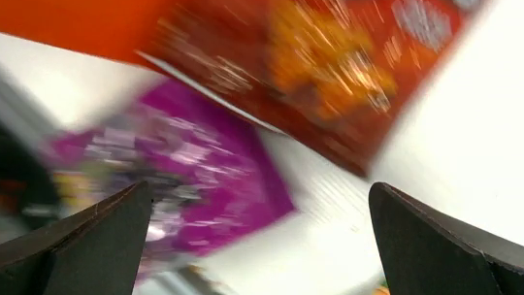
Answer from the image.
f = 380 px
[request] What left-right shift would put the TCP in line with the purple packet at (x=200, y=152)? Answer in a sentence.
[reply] To line the gripper up with the purple packet at (x=200, y=152), it needs to move 1.6in left.
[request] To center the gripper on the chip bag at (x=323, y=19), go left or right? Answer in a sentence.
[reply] Measured against the claw, the chip bag at (x=323, y=19) lies right.
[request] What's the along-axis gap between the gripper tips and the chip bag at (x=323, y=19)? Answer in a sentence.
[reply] The gripper's remaining advance to be level with the chip bag at (x=323, y=19) is 5.3in.
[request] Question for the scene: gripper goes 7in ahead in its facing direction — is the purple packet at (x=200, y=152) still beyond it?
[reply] Nope.
